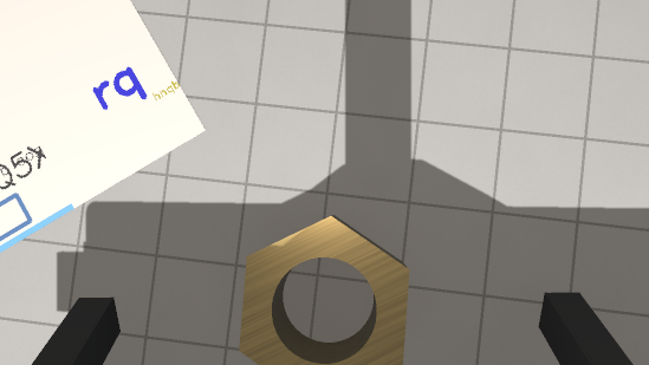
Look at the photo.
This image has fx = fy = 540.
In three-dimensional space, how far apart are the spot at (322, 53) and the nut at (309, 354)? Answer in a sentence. The vector from the spot at (322, 53) to the nut at (309, 354) has a length of 8.0 cm.
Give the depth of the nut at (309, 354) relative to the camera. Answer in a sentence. The camera is separated from the nut at (309, 354) by 13.1 cm.
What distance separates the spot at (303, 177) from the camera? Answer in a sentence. The spot at (303, 177) sits 14.9 cm from the camera.
